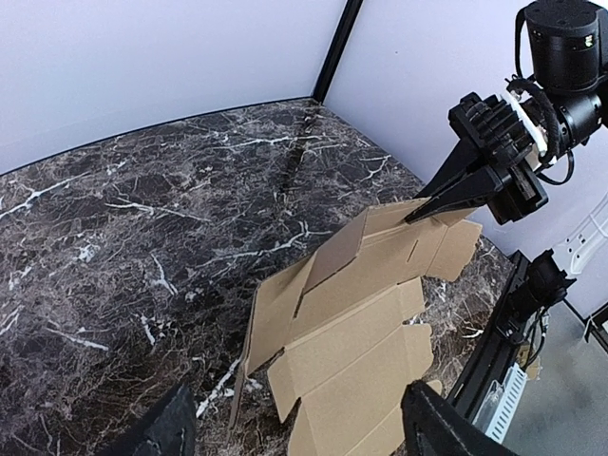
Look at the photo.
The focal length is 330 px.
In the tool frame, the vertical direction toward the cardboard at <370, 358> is down.
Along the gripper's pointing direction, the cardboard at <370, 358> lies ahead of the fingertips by 17.8 cm.
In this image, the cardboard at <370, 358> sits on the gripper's right.
